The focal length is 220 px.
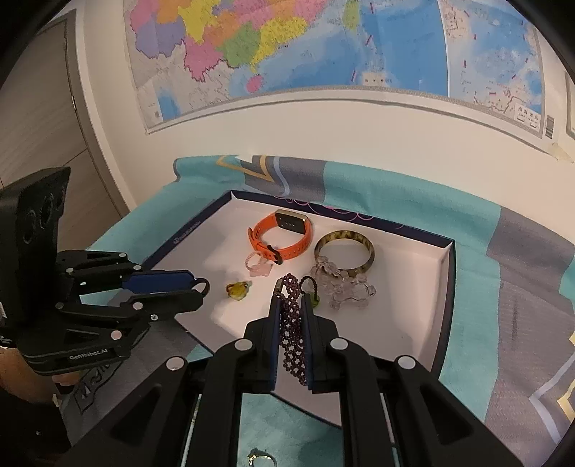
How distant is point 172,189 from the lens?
45.8 cm

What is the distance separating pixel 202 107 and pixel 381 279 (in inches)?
17.68

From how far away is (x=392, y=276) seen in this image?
19.2 centimetres

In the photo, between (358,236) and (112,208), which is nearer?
(358,236)

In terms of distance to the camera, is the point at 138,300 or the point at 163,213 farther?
the point at 163,213

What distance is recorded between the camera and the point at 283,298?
12.7 cm

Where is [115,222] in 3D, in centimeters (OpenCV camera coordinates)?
(-111.3, -16.7, 108.8)

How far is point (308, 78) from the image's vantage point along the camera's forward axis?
9.10 inches

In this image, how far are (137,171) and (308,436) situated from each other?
110.9 centimetres

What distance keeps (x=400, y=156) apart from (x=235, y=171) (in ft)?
0.981

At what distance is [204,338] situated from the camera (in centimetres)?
17.7

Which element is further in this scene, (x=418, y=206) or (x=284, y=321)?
(x=418, y=206)

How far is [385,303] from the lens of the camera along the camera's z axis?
174 mm

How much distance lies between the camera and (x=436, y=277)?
180 mm

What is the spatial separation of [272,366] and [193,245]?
229 millimetres

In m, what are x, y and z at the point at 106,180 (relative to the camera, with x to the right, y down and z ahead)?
(-1.107, -0.416, 0.953)

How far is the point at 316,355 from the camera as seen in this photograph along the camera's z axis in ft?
0.247

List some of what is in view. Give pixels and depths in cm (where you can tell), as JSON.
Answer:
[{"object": "orange watch", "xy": [283, 238], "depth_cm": 25.5}, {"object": "clear bead bracelet", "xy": [341, 287]}, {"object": "purple bead bracelet", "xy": [292, 323]}, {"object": "bangle", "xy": [344, 249]}]
